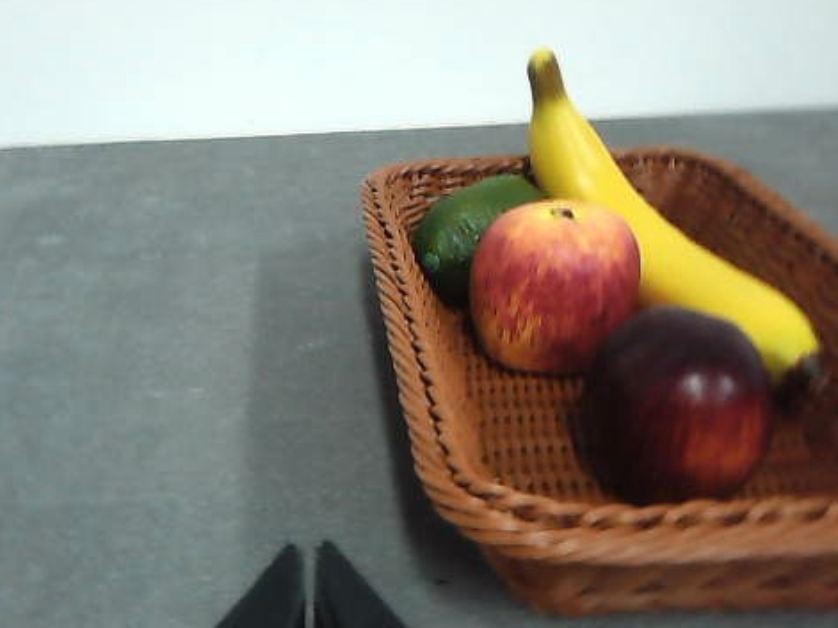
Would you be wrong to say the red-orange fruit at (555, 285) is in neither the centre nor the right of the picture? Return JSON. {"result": "yes"}
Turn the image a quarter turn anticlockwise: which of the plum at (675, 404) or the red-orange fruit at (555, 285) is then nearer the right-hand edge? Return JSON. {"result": "the plum"}
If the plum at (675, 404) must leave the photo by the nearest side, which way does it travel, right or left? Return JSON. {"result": "right"}
